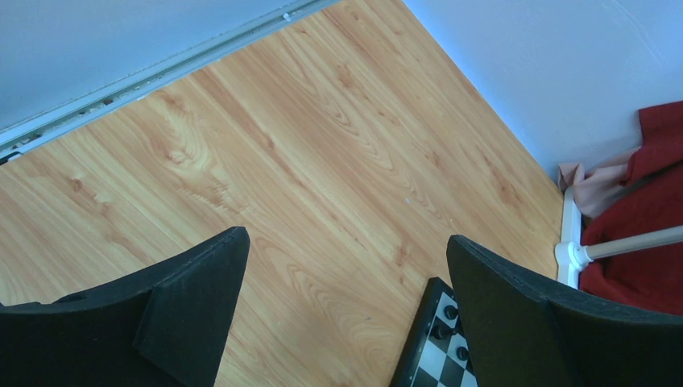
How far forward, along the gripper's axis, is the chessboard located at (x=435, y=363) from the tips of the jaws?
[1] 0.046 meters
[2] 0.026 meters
[2]
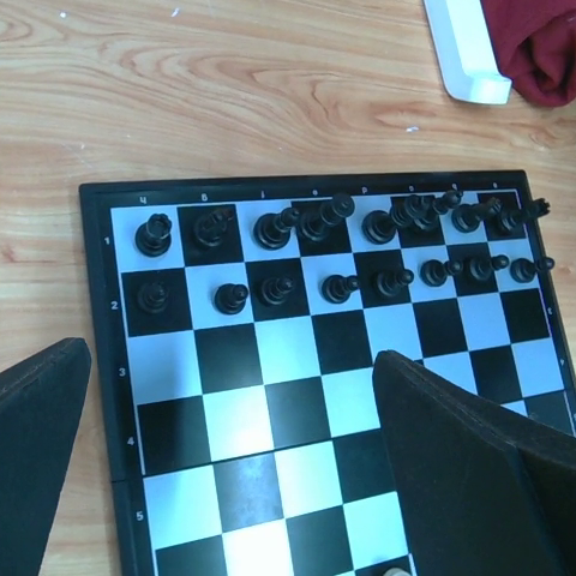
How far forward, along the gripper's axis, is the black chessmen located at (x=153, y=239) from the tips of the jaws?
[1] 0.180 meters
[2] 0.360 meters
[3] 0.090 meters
[3]
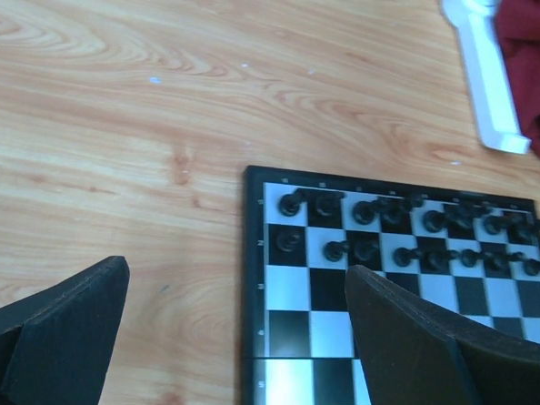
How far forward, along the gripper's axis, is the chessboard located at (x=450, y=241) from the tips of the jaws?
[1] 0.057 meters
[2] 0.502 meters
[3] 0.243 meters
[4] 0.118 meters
[4]
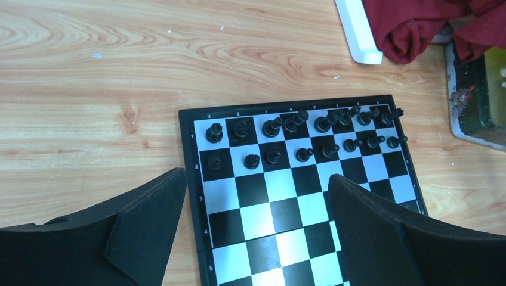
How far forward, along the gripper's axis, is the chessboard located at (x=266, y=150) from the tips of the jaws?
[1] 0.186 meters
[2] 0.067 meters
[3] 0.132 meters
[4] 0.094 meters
[4]
